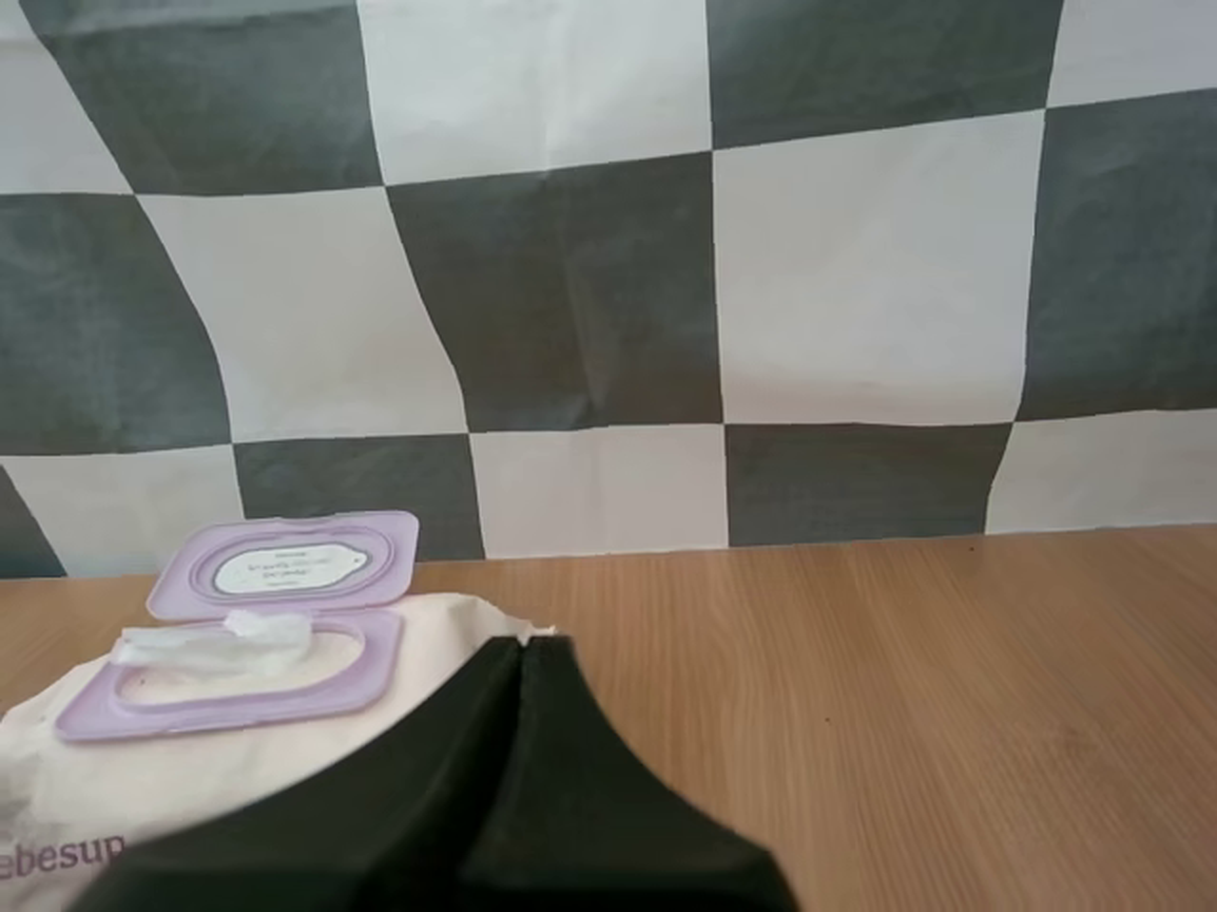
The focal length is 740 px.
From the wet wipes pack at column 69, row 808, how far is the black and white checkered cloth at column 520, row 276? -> Approx. 28.6 centimeters
